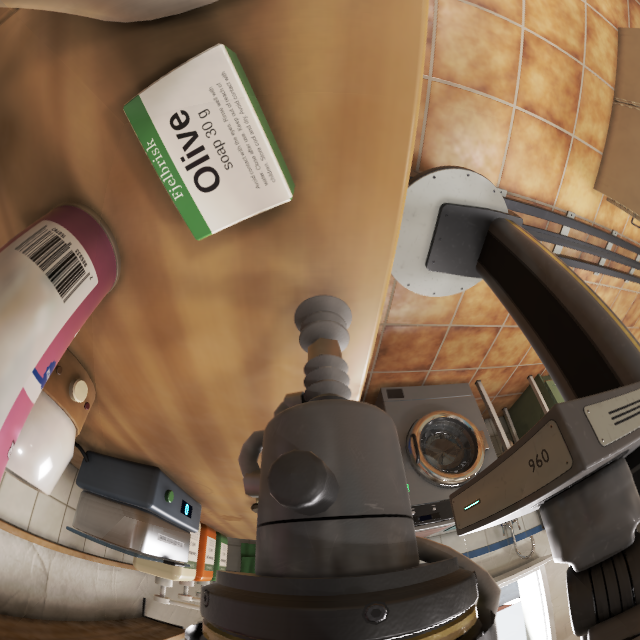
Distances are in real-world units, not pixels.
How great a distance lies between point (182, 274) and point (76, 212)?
0.063 metres

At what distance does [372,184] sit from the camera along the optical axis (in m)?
0.104

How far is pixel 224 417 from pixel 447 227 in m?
0.771

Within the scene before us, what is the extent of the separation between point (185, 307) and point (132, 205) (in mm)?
59

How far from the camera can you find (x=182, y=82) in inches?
2.39

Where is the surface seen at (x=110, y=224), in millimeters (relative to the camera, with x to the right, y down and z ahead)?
(-98, -45, 106)

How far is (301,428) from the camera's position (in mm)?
65

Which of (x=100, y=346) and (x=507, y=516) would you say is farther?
(x=507, y=516)

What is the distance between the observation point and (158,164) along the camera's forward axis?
7.8 centimetres

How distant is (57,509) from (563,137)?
6.166 ft

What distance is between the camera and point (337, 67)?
0.074 meters

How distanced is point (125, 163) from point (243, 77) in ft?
0.202

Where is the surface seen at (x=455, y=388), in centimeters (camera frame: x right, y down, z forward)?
(83.9, 42.4, 162.7)

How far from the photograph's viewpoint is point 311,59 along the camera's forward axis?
0.235 feet

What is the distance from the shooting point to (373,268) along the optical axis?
12.9 centimetres

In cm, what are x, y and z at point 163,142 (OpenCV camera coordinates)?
(-5.1, -5.8, 7.3)

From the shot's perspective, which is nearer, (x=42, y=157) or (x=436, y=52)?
(x=42, y=157)

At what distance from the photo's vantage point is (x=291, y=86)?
0.257 ft

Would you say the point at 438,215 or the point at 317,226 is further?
the point at 438,215

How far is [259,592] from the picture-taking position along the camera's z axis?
32mm

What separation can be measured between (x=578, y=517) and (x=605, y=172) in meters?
1.447

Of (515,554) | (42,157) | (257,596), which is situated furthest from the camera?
(515,554)

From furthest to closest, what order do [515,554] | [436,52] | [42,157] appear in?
[515,554], [436,52], [42,157]
